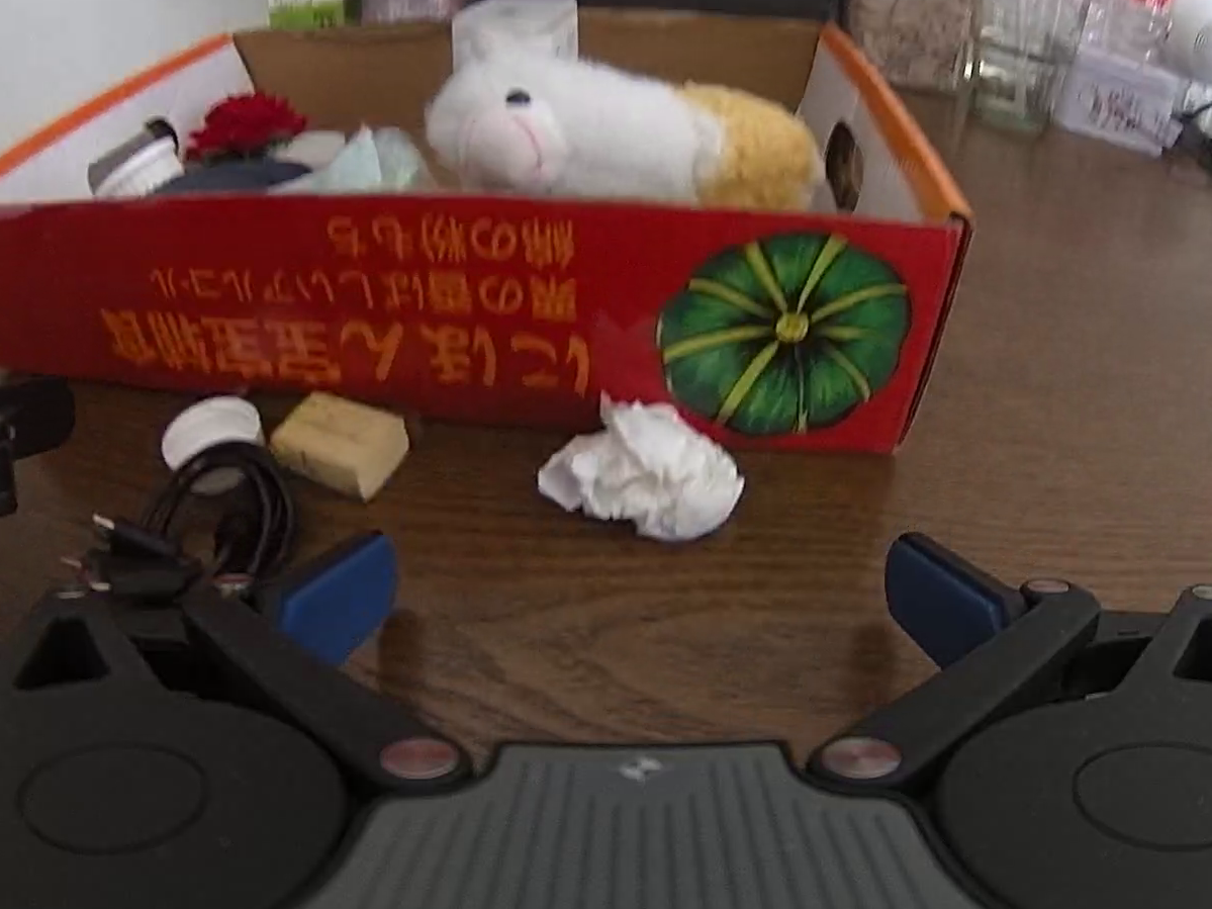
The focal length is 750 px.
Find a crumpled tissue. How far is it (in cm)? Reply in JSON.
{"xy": [643, 474], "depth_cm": 17.0}
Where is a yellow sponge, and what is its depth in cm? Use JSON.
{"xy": [340, 441], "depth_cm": 17.9}
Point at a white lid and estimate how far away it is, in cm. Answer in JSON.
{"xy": [210, 429], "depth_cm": 18.3}
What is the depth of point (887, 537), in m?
0.176
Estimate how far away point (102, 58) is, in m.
0.708
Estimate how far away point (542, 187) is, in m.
0.198
